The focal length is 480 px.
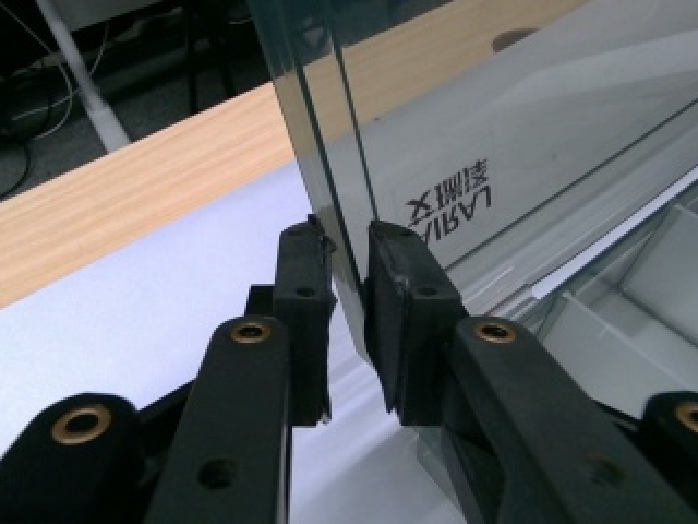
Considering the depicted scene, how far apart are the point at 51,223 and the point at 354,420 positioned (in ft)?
0.630

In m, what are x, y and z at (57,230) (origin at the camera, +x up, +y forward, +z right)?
(0.016, 0.232, -0.150)

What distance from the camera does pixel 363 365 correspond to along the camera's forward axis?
0.159 m

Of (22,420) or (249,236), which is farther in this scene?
(249,236)

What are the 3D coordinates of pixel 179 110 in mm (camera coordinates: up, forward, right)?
(457, 1389, -510)

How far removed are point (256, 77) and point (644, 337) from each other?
59.72 inches

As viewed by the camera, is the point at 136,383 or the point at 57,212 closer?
the point at 136,383

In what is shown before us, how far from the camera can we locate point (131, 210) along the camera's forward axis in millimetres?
239

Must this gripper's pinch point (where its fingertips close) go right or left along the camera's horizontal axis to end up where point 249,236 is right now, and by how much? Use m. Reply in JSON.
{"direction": "left", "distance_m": 0.043}

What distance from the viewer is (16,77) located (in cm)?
148.8

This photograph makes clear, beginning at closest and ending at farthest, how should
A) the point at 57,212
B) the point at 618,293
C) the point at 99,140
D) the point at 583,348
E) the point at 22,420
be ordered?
1. the point at 583,348
2. the point at 22,420
3. the point at 618,293
4. the point at 57,212
5. the point at 99,140

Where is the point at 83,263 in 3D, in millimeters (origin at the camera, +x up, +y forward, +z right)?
(-1, 218, -127)

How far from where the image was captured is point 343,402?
152 mm

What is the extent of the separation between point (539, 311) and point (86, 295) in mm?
163

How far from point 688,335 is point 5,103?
71.94 inches

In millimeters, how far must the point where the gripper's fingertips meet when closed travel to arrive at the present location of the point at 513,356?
50

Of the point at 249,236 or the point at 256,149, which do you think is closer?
the point at 249,236

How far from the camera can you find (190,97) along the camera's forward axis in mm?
1318

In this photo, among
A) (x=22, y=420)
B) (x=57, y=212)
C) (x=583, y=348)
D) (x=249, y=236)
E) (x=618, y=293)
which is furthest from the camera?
(x=57, y=212)

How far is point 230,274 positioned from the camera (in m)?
0.185

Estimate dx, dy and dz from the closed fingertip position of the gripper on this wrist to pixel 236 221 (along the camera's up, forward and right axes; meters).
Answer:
(0.019, 0.091, -0.050)

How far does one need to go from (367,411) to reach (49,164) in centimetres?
140.9

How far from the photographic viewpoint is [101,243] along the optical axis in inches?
8.87

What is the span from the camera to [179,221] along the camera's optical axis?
0.669 feet

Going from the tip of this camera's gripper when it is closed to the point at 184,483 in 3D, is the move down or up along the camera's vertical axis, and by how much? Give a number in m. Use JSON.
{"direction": "down", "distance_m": 0.021}

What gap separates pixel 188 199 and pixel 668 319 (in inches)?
8.31

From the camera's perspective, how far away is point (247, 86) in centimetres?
146.7
